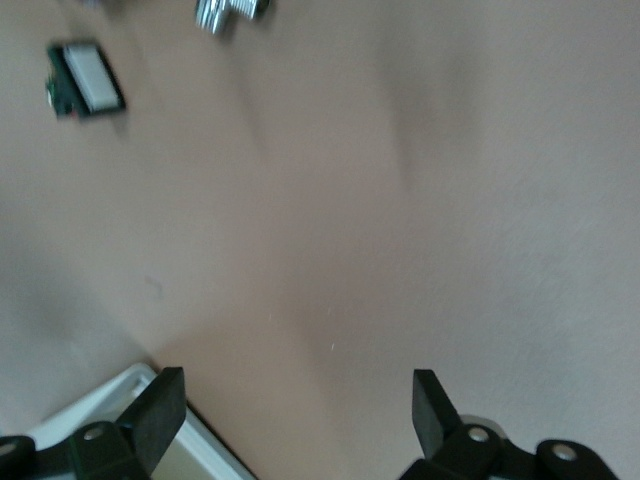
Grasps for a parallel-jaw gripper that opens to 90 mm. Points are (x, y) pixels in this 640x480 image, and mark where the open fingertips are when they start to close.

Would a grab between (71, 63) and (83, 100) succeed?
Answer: No

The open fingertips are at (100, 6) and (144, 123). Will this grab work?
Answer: No

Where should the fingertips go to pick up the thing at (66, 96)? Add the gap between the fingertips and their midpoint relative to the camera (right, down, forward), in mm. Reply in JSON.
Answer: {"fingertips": [[60, 30], [92, 128]], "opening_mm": 66, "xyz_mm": [-180, -119, 282]}

